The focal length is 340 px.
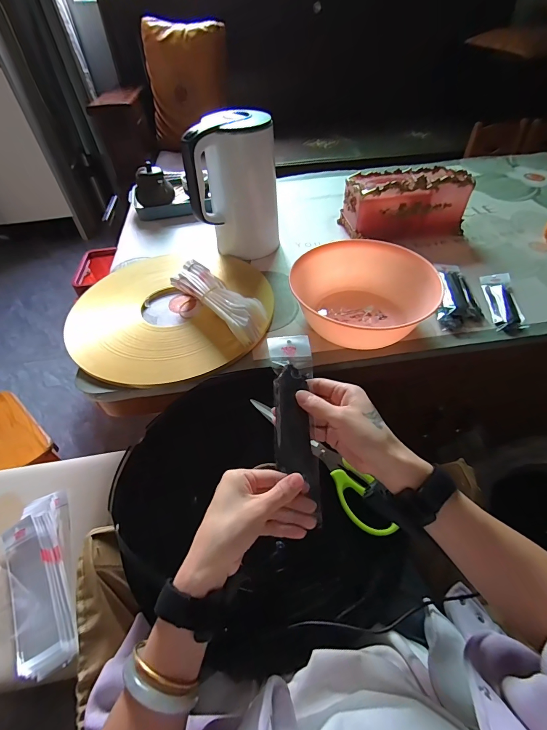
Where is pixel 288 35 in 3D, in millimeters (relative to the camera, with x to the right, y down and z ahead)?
(77, -1644, 1682)

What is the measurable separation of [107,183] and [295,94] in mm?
1164

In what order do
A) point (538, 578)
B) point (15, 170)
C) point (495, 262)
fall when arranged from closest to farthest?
point (538, 578)
point (495, 262)
point (15, 170)

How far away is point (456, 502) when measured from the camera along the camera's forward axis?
30.4 centimetres

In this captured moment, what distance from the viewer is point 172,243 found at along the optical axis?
826mm

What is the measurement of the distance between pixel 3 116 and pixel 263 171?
171.7cm

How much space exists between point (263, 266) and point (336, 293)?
0.666ft

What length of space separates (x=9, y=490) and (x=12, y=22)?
2044mm

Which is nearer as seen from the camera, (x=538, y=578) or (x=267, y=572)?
(x=538, y=578)

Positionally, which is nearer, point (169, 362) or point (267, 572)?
point (267, 572)

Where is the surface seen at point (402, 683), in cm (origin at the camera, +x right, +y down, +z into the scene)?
(11.9, 29.5, 31.3)

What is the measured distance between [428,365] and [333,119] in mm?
1666

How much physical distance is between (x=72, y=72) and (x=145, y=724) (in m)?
2.301

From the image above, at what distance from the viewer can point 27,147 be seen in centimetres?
168.0

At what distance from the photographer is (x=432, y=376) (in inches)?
30.19

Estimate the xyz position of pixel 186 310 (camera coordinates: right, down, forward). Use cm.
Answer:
(-17.0, -10.7, 65.8)

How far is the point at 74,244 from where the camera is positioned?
6.667 ft

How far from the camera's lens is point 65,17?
1.494 meters

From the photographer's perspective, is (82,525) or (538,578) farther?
(82,525)

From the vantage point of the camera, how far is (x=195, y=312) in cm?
65.2

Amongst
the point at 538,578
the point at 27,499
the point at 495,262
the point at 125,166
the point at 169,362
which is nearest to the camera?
the point at 538,578

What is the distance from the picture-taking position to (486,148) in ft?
5.228

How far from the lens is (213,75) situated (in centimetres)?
155.2
